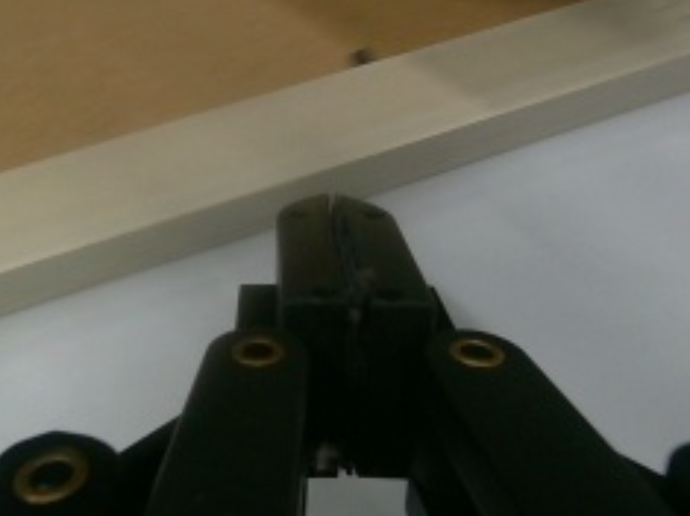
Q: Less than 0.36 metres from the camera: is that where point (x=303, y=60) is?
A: Yep
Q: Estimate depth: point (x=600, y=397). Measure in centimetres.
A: 13.7 centimetres, roughly.
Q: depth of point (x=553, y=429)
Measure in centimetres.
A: Depth: 6.4 centimetres.
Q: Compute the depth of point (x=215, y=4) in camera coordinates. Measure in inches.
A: Point (x=215, y=4) sits about 6.5 inches away.
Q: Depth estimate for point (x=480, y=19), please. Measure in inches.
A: The depth is 6.7 inches.
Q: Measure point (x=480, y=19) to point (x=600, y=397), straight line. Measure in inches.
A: Looks like 3.9 inches.
